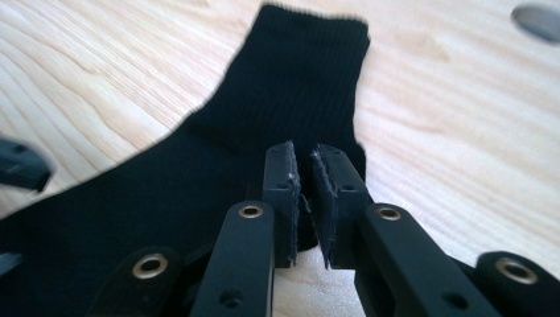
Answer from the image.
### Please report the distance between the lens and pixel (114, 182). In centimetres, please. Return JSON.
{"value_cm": 12.1}

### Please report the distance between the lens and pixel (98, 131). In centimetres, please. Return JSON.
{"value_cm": 15.2}

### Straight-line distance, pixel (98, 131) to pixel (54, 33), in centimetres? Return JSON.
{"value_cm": 9.5}

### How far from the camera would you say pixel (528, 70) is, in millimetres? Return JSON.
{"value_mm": 190}

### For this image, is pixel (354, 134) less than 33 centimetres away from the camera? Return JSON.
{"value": true}

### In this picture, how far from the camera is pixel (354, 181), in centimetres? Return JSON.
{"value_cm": 7.8}

